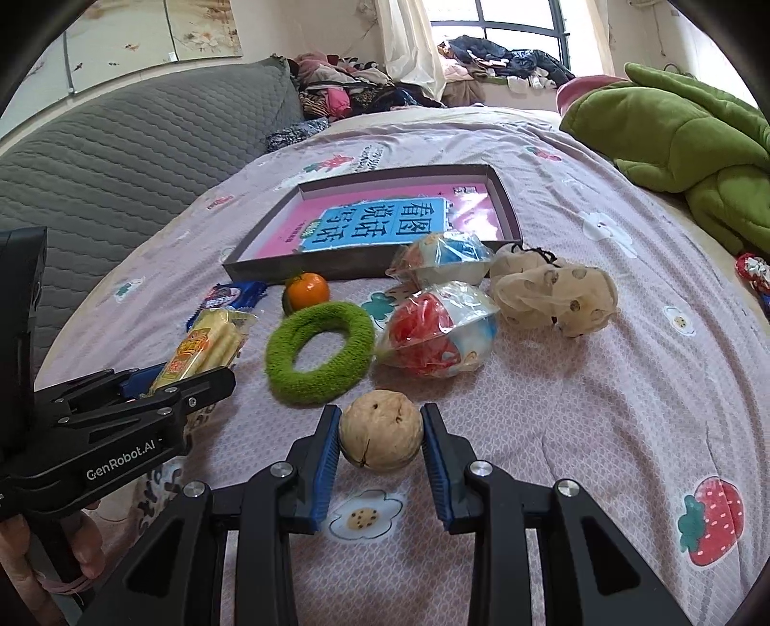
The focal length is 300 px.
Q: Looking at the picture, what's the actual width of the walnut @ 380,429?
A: roughly 1.2 inches
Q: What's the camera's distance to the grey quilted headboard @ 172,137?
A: roughly 24.5 inches
